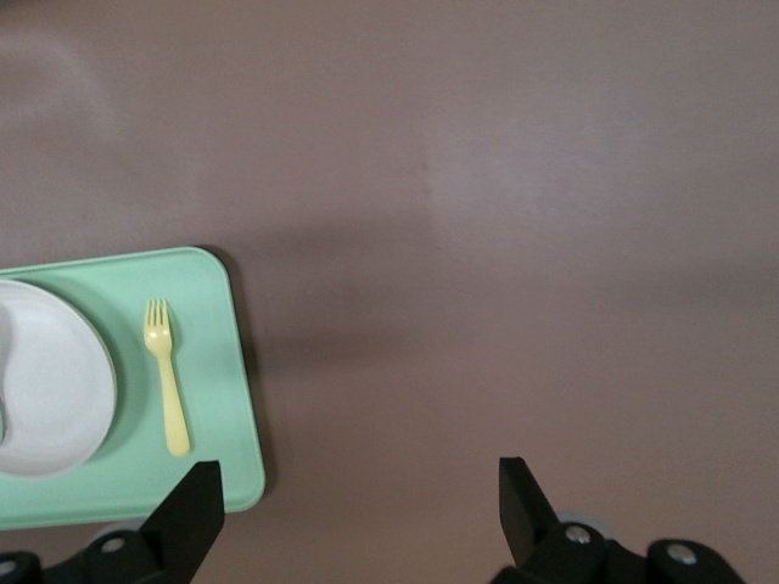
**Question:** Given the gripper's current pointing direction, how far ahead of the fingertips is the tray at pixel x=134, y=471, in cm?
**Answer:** 29.6 cm

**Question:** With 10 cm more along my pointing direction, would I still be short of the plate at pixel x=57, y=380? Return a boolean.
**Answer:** True

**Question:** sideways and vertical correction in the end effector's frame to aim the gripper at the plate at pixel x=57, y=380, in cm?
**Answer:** Left: 31.5 cm, then down: 5.9 cm

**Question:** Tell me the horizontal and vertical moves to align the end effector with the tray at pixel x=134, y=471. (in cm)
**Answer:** Left: 24.8 cm, then down: 15.5 cm

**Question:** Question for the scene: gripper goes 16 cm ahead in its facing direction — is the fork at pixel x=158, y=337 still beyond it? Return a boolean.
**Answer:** True

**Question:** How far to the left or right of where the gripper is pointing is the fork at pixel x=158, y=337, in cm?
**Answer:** Left: 20.6 cm

